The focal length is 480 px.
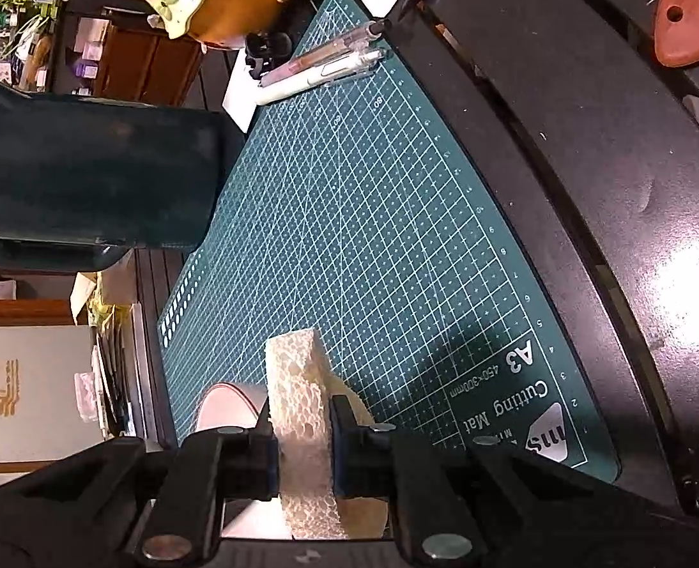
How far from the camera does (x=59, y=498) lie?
63mm

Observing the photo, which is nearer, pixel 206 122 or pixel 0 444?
pixel 206 122

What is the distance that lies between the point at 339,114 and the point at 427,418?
16.4cm

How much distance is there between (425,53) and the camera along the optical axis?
0.651 ft

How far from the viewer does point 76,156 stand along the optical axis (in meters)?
0.328

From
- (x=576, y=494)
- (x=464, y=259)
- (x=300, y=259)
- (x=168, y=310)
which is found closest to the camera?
(x=576, y=494)

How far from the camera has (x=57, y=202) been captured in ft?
1.096

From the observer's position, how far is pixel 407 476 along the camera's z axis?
7.5cm

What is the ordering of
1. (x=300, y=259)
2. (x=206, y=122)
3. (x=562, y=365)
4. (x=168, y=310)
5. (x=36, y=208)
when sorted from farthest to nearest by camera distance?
(x=168, y=310) → (x=206, y=122) → (x=36, y=208) → (x=300, y=259) → (x=562, y=365)

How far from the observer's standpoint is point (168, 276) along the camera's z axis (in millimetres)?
517

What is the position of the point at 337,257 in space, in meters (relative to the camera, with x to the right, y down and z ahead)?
(-0.007, -0.014, 0.251)

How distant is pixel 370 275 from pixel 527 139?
99mm

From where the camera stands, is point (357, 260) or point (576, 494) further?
point (357, 260)

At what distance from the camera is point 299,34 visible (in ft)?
0.950

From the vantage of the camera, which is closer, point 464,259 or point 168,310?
point 464,259

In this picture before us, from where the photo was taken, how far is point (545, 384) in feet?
0.489

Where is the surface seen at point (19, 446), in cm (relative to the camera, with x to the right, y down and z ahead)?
(-121.9, 60.3, 138.8)

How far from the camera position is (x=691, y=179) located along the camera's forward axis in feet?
0.360

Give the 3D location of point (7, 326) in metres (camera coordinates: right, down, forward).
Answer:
(-1.435, 0.170, 1.633)

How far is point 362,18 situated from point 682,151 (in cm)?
18.0

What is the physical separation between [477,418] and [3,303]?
2.100 metres

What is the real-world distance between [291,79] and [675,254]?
9.25 inches

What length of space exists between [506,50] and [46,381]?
198.2 centimetres
